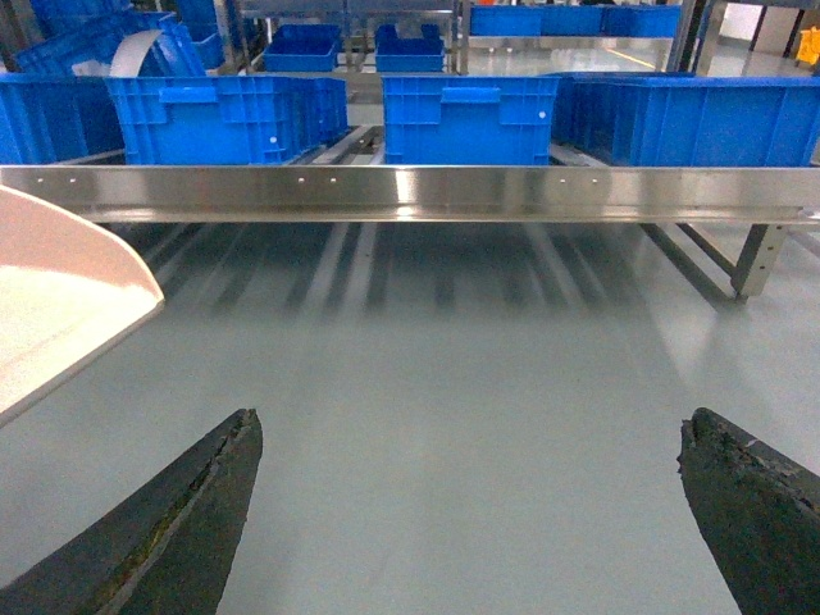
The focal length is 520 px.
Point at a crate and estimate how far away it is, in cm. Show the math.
Location: (442, 121)
Endpoints: (386, 121), (550, 121)
Apparent span = 550 - 386 = 164 px
Actual span ≈ 29.4 cm
Distance = focal length × actual span / apparent span = 520 × 29.4 / 164 = 93.2 cm
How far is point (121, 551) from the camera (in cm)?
6.4
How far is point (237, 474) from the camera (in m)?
0.088
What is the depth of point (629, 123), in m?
0.947
